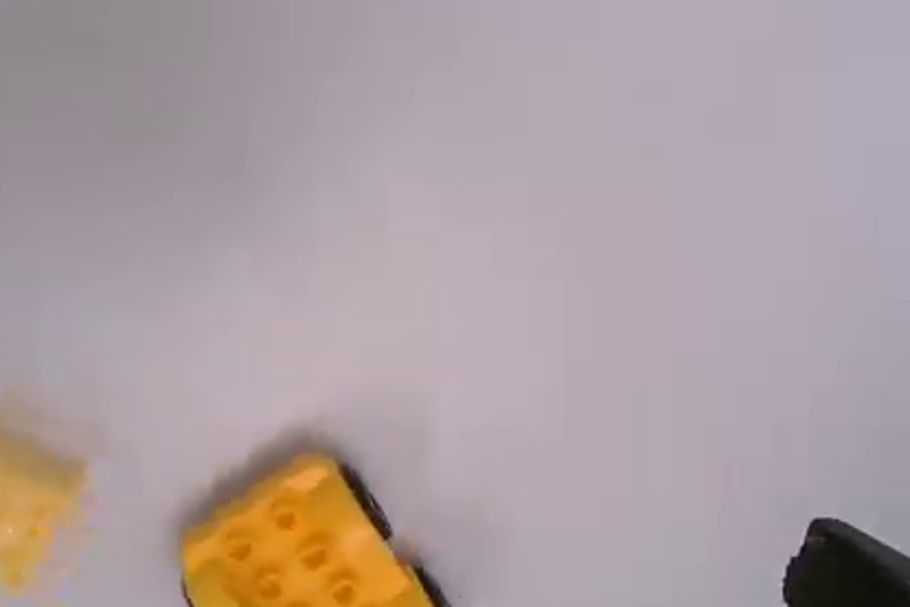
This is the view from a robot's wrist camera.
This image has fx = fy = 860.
To center on the block at (297, 581), the arm must translate left.
Along where the gripper points, the separation between its tips and the block at (297, 581) is eleven centimetres.
